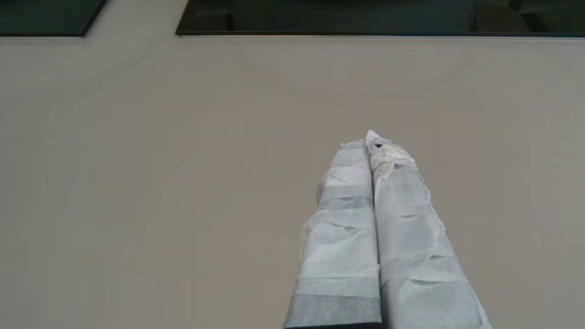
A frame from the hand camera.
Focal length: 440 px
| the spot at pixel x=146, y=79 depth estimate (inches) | 14.4 |
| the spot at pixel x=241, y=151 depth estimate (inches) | 12.1 |
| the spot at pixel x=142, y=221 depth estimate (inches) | 10.9 |
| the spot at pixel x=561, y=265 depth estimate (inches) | 9.1 |
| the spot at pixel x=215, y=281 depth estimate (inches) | 9.7 |
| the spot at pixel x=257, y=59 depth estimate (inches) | 14.5 |
